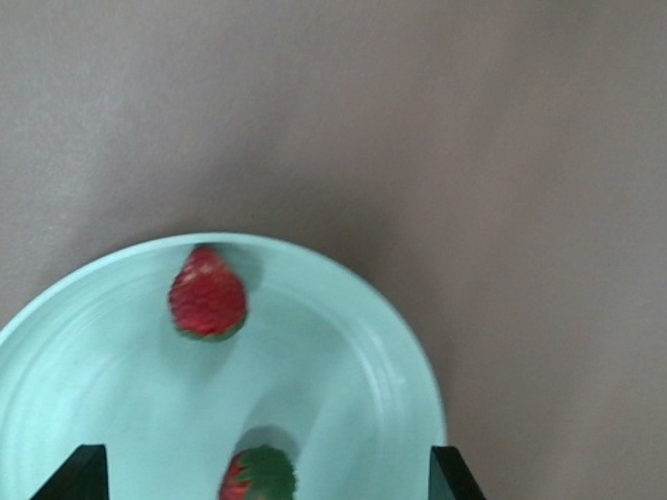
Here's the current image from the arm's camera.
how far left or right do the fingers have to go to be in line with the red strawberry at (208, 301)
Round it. 1 inch to the left.
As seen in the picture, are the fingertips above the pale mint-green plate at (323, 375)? No.
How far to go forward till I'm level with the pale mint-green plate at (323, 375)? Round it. 3 inches.
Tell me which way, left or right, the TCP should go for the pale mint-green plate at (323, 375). Right.
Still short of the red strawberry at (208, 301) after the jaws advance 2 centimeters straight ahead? Yes.
